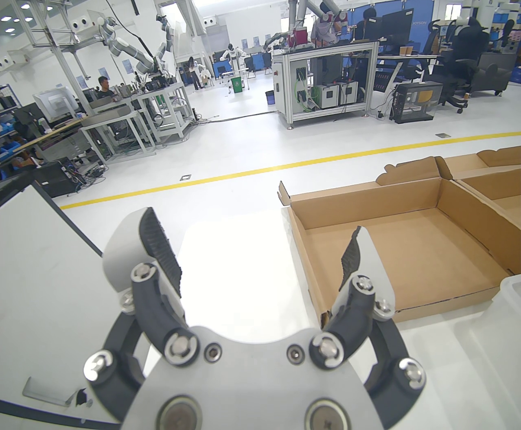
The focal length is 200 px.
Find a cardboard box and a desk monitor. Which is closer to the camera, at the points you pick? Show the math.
Cardboard box: at (447, 250), depth ≈ 31.2 cm
Desk monitor: at (58, 102), depth ≈ 281.1 cm
Depths: 31.2 < 281.1
Answer: cardboard box
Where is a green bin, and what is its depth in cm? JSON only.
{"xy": [236, 81], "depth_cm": 550.4}
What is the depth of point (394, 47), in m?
2.250
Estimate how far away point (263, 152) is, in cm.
243.7
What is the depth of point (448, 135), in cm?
202.1
